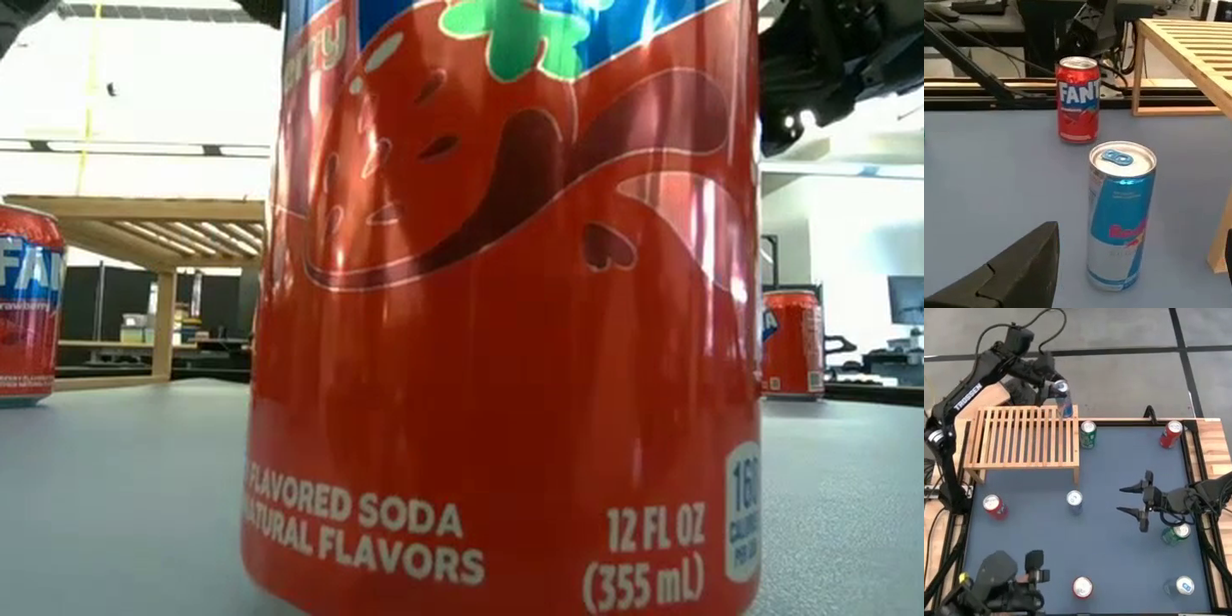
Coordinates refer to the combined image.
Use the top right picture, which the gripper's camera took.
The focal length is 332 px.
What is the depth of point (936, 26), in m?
0.848
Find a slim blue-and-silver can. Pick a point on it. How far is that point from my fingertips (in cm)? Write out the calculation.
Where the fingertips would meet: pixel (1149, 242), depth ≈ 10.9 cm
Slim blue-and-silver can: pixel (1121, 217), depth ≈ 25.7 cm
Ahead = object depth - fingertip depth = 25.7 - 10.9 = 14.8 cm
Right of the fingertips ≈ -0.8 cm
Down from the fingertips ≈ 0.6 cm
Straight-line distance = √(ahead² + right² + down²) = √(14.8² + (-0.8)² + 0.6²) = 14.8 cm
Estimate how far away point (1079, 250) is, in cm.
35.3
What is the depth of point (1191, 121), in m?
0.643
